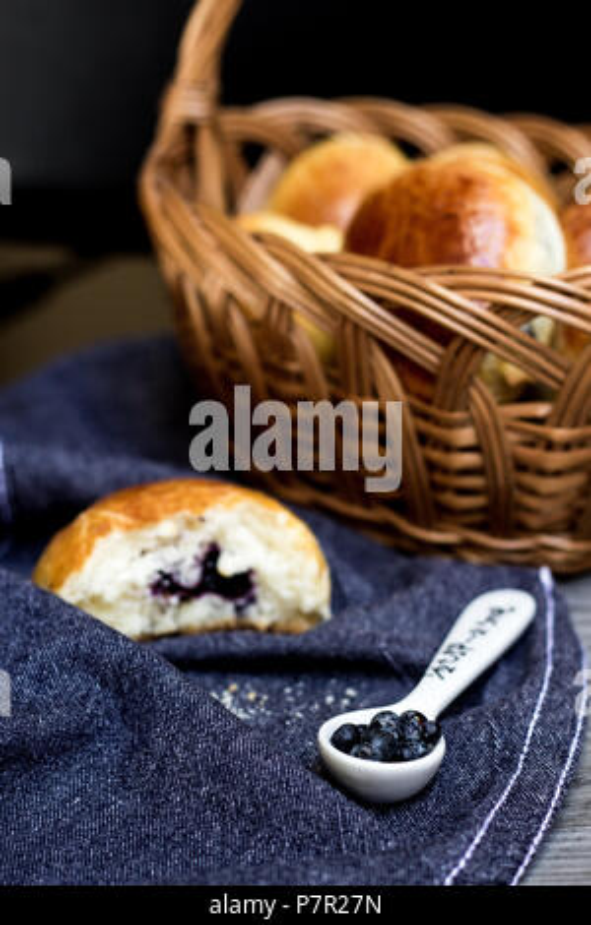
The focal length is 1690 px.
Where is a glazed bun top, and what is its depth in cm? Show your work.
Pixel: (459, 219)
Edges: (357, 213), (560, 229)
Size in the image = √((560 - 357)² + (229 - 213)²) = 204 px
Physical size ≈ 7.5 cm
Depth = focal length × physical size / size in the image = 1690 × 7.5 / 204 = 62.1 cm
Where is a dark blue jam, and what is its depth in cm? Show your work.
Pixel: (209, 583)
Edges: (154, 581), (253, 585)
Size in the image = √((253 - 154)² + (585 - 581)²) = 99 px
Physical size ≈ 3.5 cm
Depth = focal length × physical size / size in the image = 1690 × 3.5 / 99 = 59.7 cm
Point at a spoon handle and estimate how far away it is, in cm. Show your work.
Pixel: (471, 648)
Edges: (416, 709), (525, 591)
Size in the image = √((525 - 416)² + (709 - 591)²) = 161 px
Physical size ≈ 5.4 cm
Depth = focal length × physical size / size in the image = 1690 × 5.4 / 161 = 56.7 cm
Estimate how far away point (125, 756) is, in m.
0.517
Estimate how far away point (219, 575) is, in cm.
60.5
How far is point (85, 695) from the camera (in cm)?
52.4
